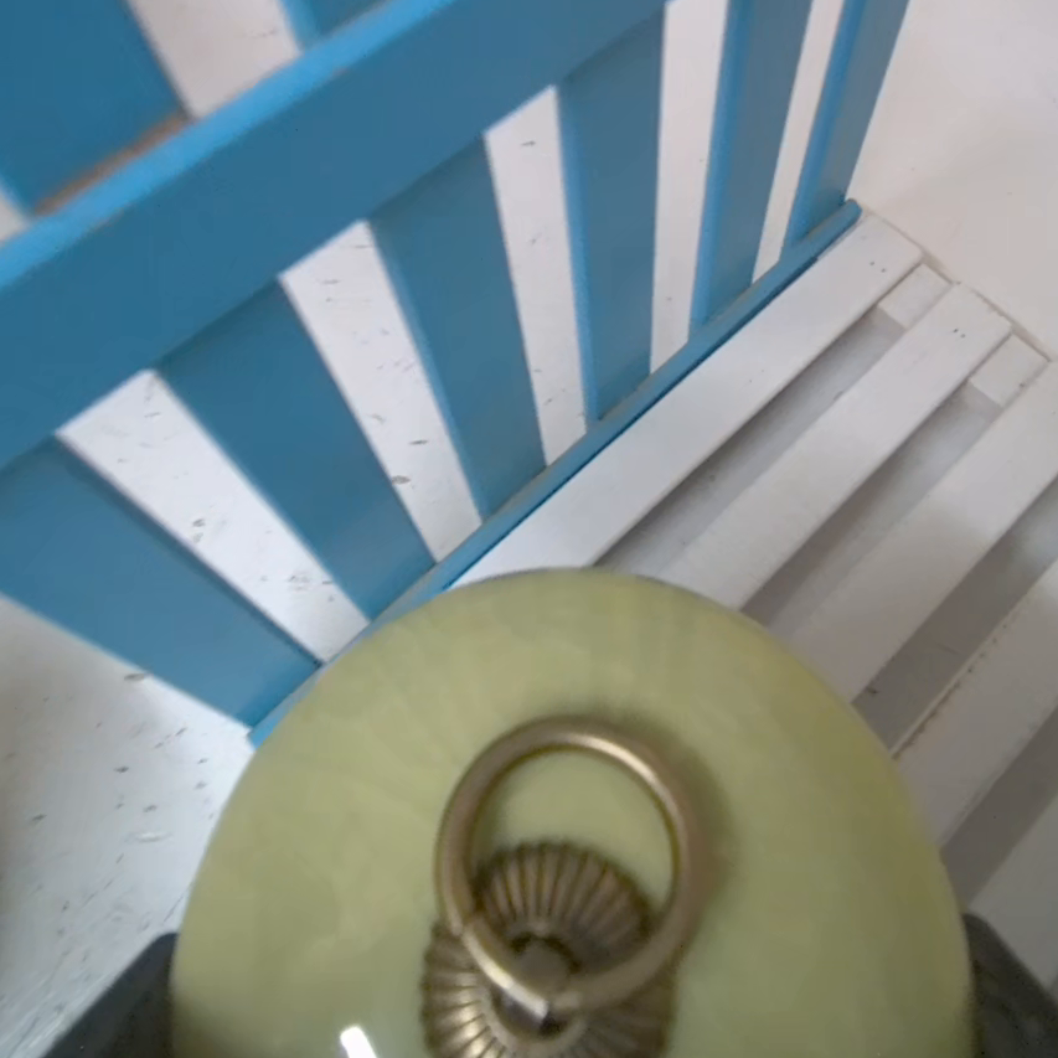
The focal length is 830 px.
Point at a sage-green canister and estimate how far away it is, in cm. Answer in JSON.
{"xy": [568, 775], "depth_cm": 7.5}
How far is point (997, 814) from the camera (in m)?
0.19
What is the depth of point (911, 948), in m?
0.07
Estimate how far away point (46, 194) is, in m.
0.09
